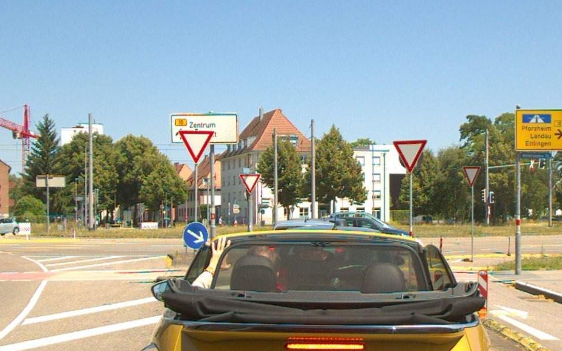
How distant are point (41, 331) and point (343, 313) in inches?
405

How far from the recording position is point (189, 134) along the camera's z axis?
2140cm

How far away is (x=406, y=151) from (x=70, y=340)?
37.3 feet

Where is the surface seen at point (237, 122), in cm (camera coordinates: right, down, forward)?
(-118, -138, 2575)

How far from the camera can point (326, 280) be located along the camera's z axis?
4.59m

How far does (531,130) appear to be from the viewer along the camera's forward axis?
2552 cm

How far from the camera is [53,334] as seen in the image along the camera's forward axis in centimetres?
1269

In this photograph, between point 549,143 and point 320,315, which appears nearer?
point 320,315

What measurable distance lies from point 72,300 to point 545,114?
14053mm

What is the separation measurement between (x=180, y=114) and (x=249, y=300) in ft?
72.8

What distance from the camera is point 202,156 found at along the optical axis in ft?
70.2

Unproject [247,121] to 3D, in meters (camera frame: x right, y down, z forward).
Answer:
(-0.92, -1.41, 25.73)

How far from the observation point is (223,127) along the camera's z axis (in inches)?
1010

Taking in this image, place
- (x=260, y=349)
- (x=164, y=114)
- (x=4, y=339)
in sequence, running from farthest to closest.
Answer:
(x=164, y=114) > (x=4, y=339) > (x=260, y=349)

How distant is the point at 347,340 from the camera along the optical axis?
11.1 feet

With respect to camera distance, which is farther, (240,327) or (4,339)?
(4,339)

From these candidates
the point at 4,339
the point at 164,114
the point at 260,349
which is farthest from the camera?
the point at 164,114

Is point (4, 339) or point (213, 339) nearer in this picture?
point (213, 339)

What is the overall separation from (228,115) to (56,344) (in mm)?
14512

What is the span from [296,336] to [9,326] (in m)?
11.5

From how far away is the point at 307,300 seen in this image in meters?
3.78

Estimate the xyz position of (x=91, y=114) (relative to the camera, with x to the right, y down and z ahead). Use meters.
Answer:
(-14.26, -4.39, 71.35)

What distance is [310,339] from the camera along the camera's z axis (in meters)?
3.34
